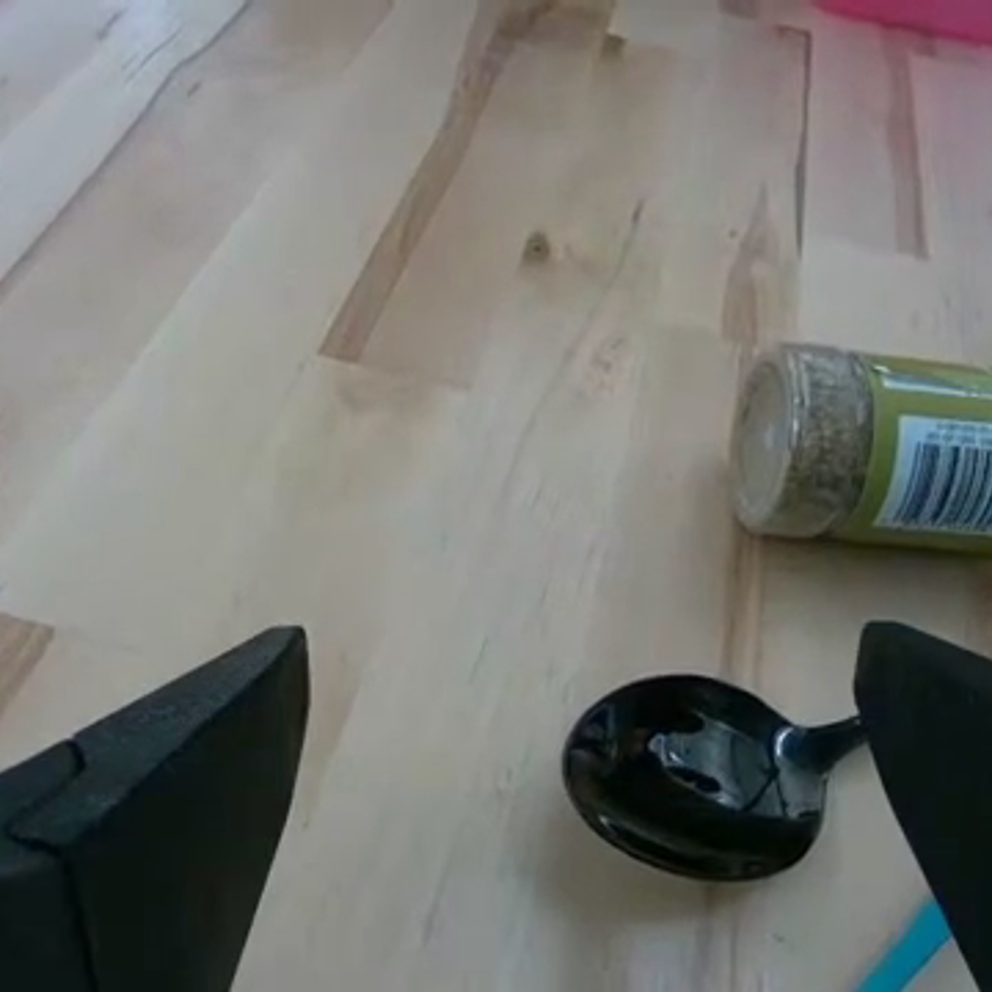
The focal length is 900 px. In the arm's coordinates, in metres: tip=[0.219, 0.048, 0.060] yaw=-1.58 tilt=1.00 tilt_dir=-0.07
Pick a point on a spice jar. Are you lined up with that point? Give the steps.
Spice jar: pixel (982, 453)
Spot straight below the gripper: (521, 847)
Gap right in the image ≈ 0.096 m
Gap up in the image ≈ 0.074 m
Image right, in the arm's axes = (cos(yaw), sin(yaw)) = (cos(-1.58), sin(-1.58)) = (-0.009, -1.000)
Image up, in the arm's axes = (-sin(yaw), cos(yaw)) = (1.000, -0.009)
Move = gap right * image right + gap up * image up = 0.096 * (-0.009, -1.000) + 0.074 * (1.000, -0.009) = (0.073, -0.097) m
New position = tip + move = (0.219, 0.048) + (0.073, -0.097) = (0.292, -0.049) m
Distance to move = sqrt(0.073^2 + (-0.097)^2) = 0.121 m
Lined up (within 0.02 m)? 0.121 >= 0.02, so no
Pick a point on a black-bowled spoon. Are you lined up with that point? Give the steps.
Black-bowled spoon: pixel (698, 778)
Spot straight below the gripper: (521, 847)
Gap right in the image ≈ 0.028 m
Gap up in the image ≈ 0.005 m
Image right, in the arm's axes = (cos(yaw), sin(yaw)) = (cos(-1.58), sin(-1.58)) = (-0.009, -1.000)
Image up, in the arm's axes = (-sin(yaw), cos(yaw)) = (1.000, -0.009)
Move = gap right * image right + gap up * image up = 0.028 * (-0.009, -1.000) + 0.005 * (1.000, -0.009) = (0.005, -0.028) m
New position = tip + move = (0.219, 0.048) + (0.005, -0.028) = (0.224, 0.020) m
Distance to move = sqrt(0.005^2 + (-0.028)^2) = 0.028 m
Lined up (within 0.02 m)? 0.028 >= 0.02, so no
